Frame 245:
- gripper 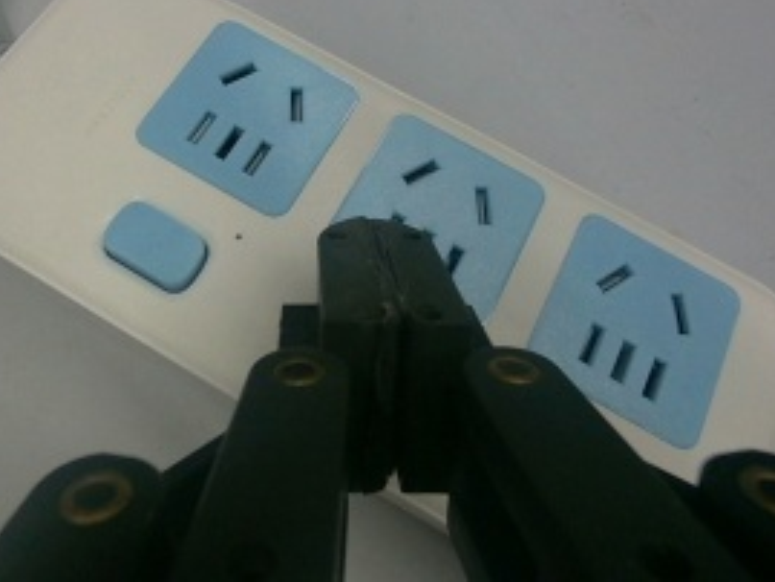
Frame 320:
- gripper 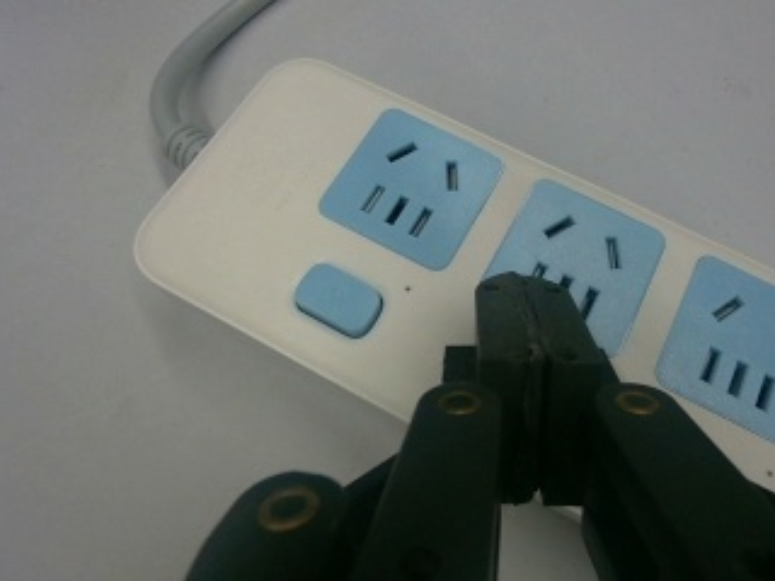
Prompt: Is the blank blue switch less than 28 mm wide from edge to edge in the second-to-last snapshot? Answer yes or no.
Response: Yes

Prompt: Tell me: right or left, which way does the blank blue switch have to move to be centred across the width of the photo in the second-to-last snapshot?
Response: Right

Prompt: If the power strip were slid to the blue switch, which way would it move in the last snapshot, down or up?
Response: Down

